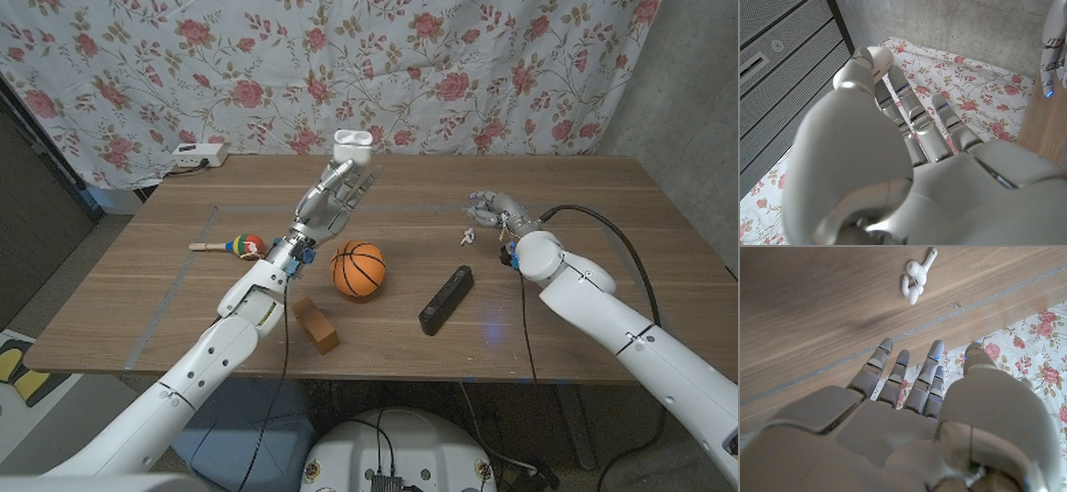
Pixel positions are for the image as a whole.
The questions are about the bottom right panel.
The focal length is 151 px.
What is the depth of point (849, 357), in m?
0.28
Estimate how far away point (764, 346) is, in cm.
17.0
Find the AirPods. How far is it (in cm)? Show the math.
Pixel: (916, 280)
Endpoints: (906, 269), (926, 277)
Apparent span = √((926 − 906)² + (277 − 269)²) = 22 px
Real span ≈ 2.3 cm
Distance = focal length × real span ÷ apparent span = 151 × 2.3 ÷ 22 = 15.8 cm
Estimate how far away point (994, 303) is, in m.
0.32
